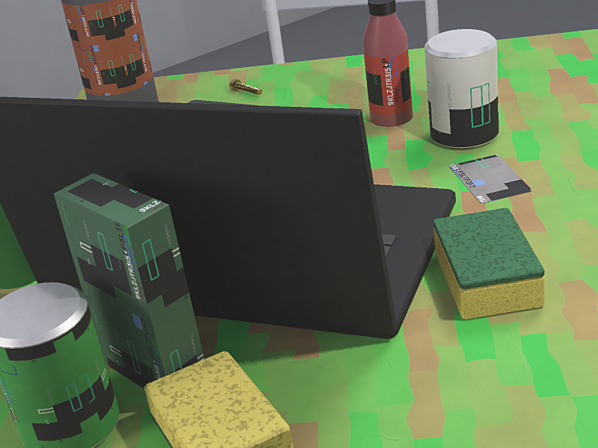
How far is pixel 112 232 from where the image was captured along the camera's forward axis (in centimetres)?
67.3

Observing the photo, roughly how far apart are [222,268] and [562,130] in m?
0.454

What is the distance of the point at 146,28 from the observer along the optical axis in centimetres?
375.6

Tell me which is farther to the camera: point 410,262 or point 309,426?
point 410,262

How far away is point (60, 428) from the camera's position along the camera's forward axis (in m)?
0.684

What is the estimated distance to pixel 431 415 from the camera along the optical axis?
2.272 ft

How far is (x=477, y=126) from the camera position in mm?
1017

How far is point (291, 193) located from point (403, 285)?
162mm

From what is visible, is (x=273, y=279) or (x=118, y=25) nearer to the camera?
(x=273, y=279)

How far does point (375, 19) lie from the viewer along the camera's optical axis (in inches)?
41.50

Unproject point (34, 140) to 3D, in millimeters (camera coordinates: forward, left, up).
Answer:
(758, 207, 65)

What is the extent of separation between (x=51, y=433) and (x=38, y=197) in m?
0.209

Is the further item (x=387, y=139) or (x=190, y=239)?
(x=387, y=139)

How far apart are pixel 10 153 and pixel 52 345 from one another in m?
0.197

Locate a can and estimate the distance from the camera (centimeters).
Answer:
(54,368), 66.0 centimeters

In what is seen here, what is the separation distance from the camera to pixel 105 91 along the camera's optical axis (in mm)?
1188

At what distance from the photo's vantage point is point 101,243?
69.3 centimetres

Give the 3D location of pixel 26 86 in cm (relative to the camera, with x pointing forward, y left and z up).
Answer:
(356.1, 100.0, 50.6)
